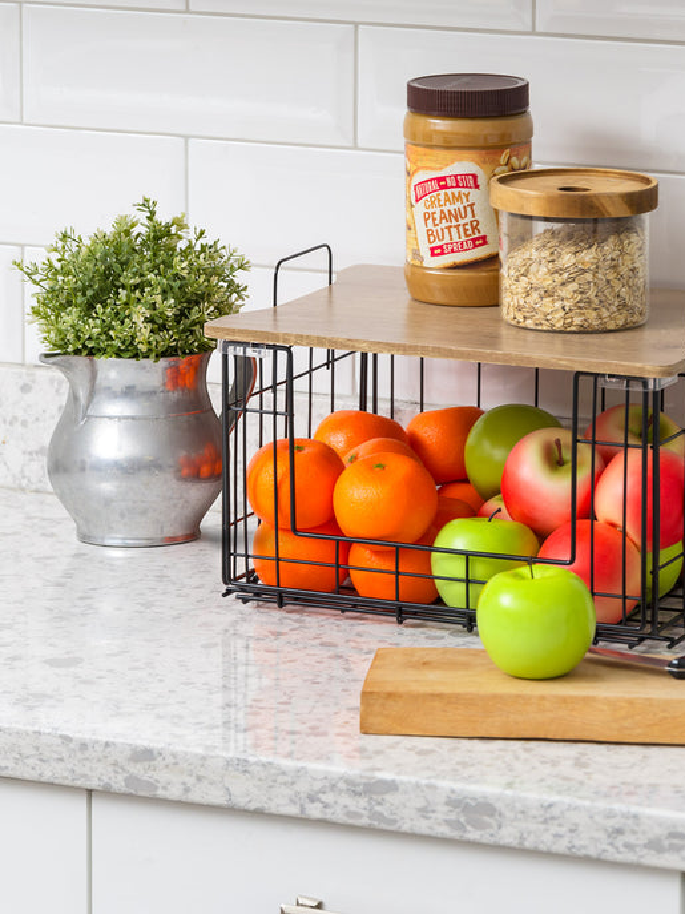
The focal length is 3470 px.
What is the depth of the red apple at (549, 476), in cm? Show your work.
Opposite edges: (546, 428), (545, 537)
True size ≈ 8.1 cm
Size in pixels = √((546 - 545)² + (537 - 428)²) = 109 px
Depth = focal length · true size / size in pixels = 3470 · 8.1 / 109 = 257.9 cm
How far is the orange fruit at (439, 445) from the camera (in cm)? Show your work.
Opposite edges: (443, 408), (443, 484)
True size ≈ 5.9 cm
Size in pixels = 484 - 408 = 76 px
Depth = focal length · true size / size in pixels = 3470 · 5.9 / 76 = 269.4 cm
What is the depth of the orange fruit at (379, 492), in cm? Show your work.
Opposite edges: (333, 497), (437, 497)
True size ≈ 7.8 cm
Size in pixels = 437 - 333 = 104 px
Depth = focal length · true size / size in pixels = 3470 · 7.8 / 104 = 260.2 cm
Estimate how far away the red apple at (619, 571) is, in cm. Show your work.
Opposite edges: (538, 557), (681, 557)
True size ≈ 10.4 cm
Size in pixels = 681 - 538 = 143 px
Depth = focal length · true size / size in pixels = 3470 · 10.4 / 143 = 252.4 cm
